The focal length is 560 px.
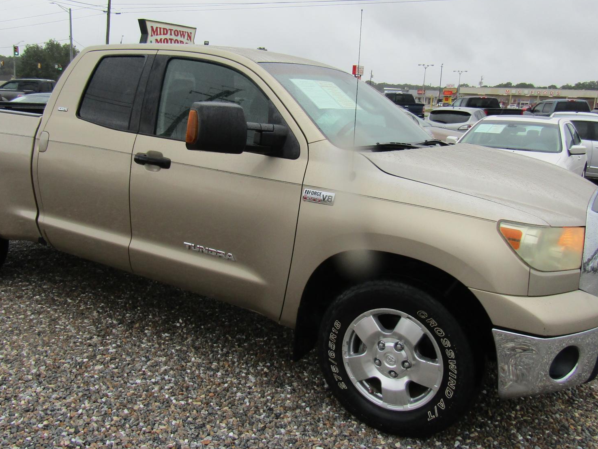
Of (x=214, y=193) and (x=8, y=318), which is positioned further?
(x=8, y=318)

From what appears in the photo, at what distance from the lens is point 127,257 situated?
3414mm

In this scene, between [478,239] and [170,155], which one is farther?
[170,155]

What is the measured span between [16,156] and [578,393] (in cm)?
388

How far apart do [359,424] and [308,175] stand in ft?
4.20

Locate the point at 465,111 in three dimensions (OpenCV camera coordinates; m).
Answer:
(4.59, -3.12, 15.59)

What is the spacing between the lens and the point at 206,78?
10.4 ft

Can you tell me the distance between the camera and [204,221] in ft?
9.99

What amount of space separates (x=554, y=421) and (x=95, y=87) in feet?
11.0

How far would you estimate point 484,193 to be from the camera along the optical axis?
8.24 feet

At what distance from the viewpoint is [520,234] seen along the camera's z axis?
7.69 ft

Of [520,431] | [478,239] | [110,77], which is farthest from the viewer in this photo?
[110,77]

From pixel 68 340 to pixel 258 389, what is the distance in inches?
52.4

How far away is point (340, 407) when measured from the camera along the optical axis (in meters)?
3.00

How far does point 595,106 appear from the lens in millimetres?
56618

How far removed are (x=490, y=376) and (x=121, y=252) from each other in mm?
2381

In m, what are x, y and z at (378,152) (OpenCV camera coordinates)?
(0.41, -0.37, 2.90)

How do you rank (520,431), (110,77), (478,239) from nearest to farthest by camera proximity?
(478,239) → (520,431) → (110,77)

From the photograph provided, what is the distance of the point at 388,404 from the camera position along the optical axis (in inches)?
108

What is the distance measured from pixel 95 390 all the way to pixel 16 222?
5.14ft

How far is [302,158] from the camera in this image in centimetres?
279

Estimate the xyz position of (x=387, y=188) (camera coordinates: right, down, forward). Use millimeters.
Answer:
(406, -168, 2583)

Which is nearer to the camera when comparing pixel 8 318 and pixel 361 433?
pixel 361 433
